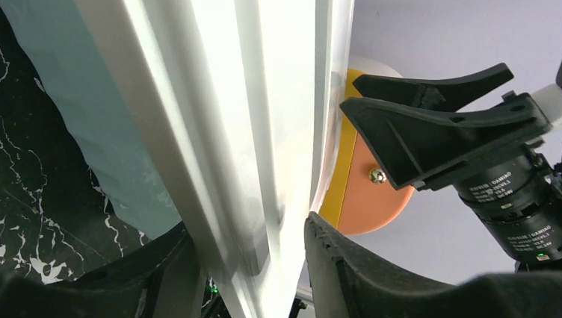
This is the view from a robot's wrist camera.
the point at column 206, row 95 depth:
73 millimetres
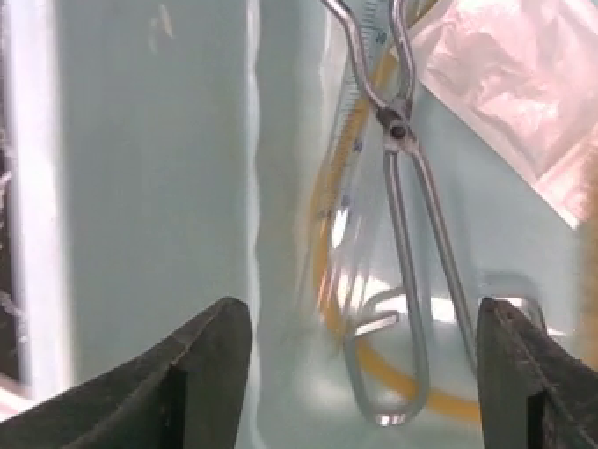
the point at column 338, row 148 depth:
287 millimetres
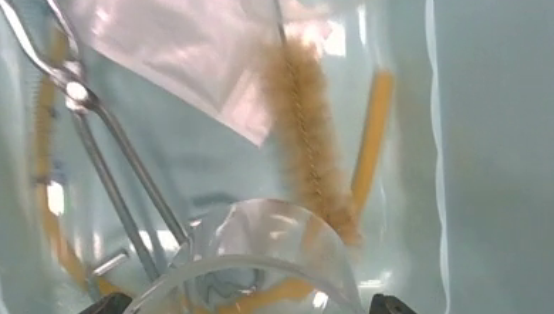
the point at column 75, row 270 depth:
270 millimetres
